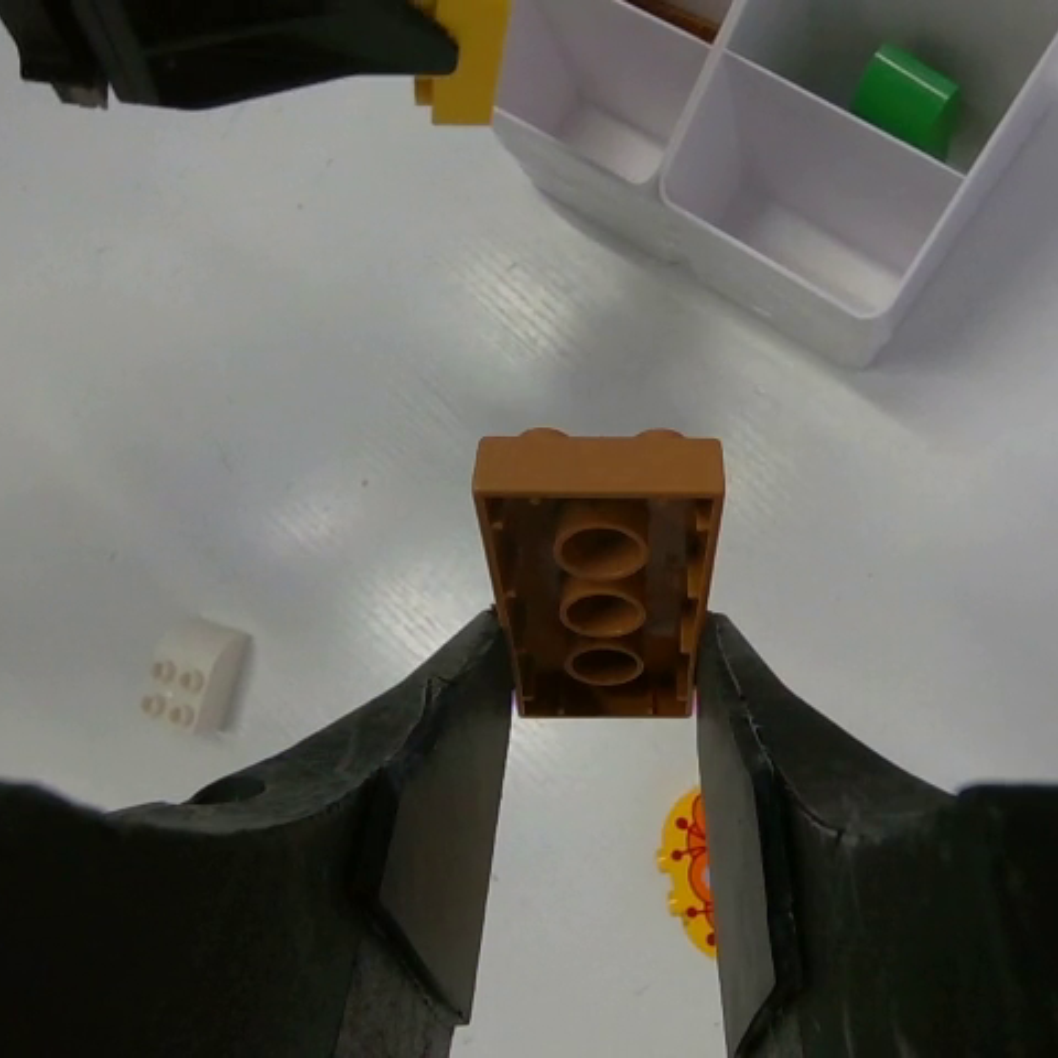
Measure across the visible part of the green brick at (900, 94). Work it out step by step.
Actual size ~ 3.6 cm
Edges: (865, 77), (956, 122)
Size in pixels = sqrt((956 - 865)**2 + (122 - 77)**2) = 102 px
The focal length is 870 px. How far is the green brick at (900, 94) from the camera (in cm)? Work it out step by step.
Depth = focal length * actual size / size in pixels = 870 * 3.6 / 102 = 30.7 cm
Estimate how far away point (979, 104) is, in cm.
31.2
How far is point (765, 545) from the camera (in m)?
0.36
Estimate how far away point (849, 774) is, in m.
0.08
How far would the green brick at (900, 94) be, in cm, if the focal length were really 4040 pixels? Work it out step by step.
Depth = focal length * actual size / size in pixels = 4040 * 3.6 / 102 = 142.6 cm
